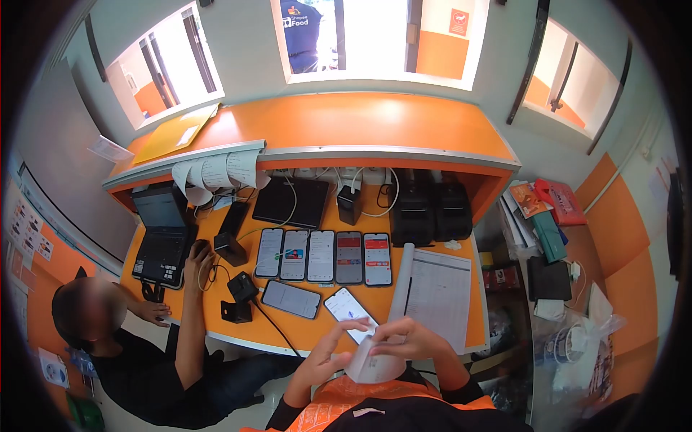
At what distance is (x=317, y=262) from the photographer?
638 millimetres

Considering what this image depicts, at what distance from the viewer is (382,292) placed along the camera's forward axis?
0.589 m

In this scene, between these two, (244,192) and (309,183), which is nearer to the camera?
(309,183)

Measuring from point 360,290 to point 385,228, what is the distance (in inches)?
8.45

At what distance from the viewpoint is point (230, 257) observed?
2.052ft

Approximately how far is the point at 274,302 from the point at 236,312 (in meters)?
0.116

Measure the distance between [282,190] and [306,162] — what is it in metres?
0.267

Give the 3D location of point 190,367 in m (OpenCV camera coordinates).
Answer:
(-0.443, 0.411, 0.416)

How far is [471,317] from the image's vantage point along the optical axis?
519 mm

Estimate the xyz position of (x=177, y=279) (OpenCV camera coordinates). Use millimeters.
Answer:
(-592, 195, 599)

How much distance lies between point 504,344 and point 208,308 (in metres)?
1.472

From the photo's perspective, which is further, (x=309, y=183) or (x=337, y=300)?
(x=309, y=183)

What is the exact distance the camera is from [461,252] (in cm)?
63.3

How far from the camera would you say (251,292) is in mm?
560

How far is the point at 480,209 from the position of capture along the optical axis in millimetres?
590

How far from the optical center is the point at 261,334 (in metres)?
0.526

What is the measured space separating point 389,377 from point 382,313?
0.246 meters

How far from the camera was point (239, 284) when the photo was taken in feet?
1.878

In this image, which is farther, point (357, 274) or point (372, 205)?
point (372, 205)

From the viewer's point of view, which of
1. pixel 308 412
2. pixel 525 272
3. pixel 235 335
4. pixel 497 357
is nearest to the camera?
pixel 308 412

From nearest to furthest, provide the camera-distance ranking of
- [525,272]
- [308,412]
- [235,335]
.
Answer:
1. [308,412]
2. [235,335]
3. [525,272]

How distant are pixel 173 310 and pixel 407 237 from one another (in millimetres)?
1352

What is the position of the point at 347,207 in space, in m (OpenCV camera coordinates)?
(0.006, -0.054, 0.727)
